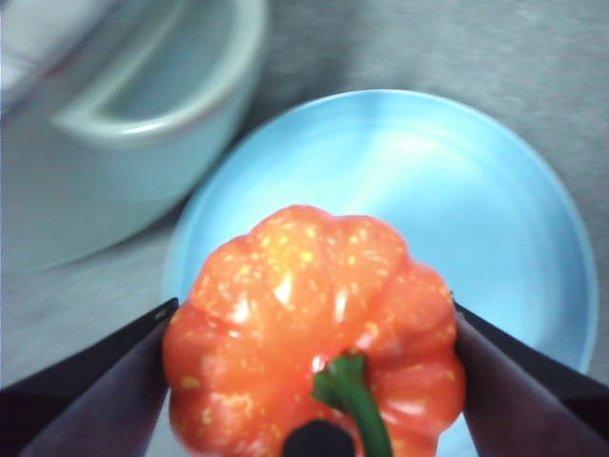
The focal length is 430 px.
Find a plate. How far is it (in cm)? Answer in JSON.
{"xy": [495, 200], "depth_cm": 23.0}
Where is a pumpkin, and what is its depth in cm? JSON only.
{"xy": [314, 325], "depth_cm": 9.1}
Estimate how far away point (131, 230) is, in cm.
22.3
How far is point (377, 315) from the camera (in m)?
0.095
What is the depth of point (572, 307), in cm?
20.7
